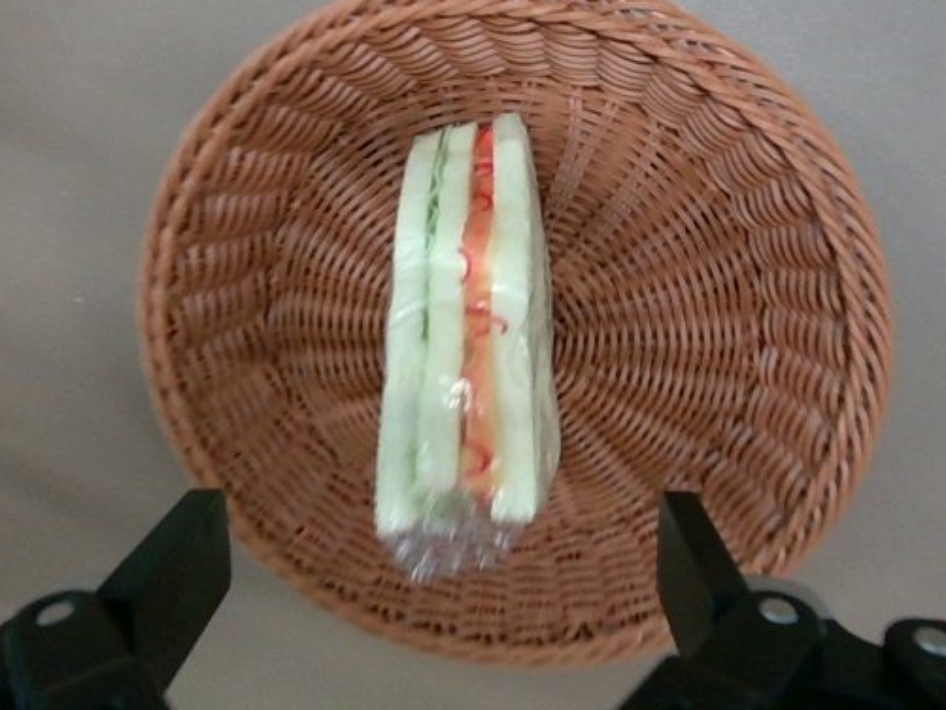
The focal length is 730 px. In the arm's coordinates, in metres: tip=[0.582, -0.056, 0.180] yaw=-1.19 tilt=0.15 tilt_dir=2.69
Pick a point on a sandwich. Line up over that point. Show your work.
Sandwich: at (465, 342)
Going straight down, the gripper lands at: (486, 378)
Error right in the image ≈ -0.007 m
Error up in the image ≈ 0.009 m
Image right, in the arm's axes = (cos(yaw), sin(yaw)) = (cos(-1.19), sin(-1.19)) = (0.372, -0.928)
Image up, in the arm's axes = (-sin(yaw), cos(yaw)) = (0.928, 0.372)
Move = error right × image right + error up × image up = -0.007 × (0.372, -0.928) + 0.009 × (0.928, 0.372) = (0.006, 0.010) m
Goal = tip + move = (0.582, -0.056) + (0.006, 0.010) = (0.588, -0.046) m
Length of the move = √(0.006² + 0.010²) = 0.012 m
Lined up before the move (within 0.02 m)? 0.012 < 0.02, so yes
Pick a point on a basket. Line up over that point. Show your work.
Basket: at (688, 316)
Going straight down, the gripper lands at: (486, 378)
Error right in the image ≈ 0.075 m
Error up in the image ≈ -0.009 m (as if seen from straight overhead; perspective puts the point's pixel above the landing spot)
Image right, in the arm's axes = (cos(yaw), sin(yaw)) = (cos(-1.19), sin(-1.19)) = (0.372, -0.928)
Image up, in the arm's axes = (-sin(yaw), cos(yaw)) = (0.928, 0.372)
Move = error right × image right + error up × image up = 0.075 × (0.372, -0.928) + (-0.009) × (0.928, 0.372) = (0.020, -0.073) m
Goal = tip + move = (0.582, -0.056) + (0.020, -0.073) = (0.602, -0.129) m
Length of the move = √(0.020² + (-0.073)²) = 0.076 m
Lined up before the move (within 0.02 m)? 0.076 ≥ 0.02, so no
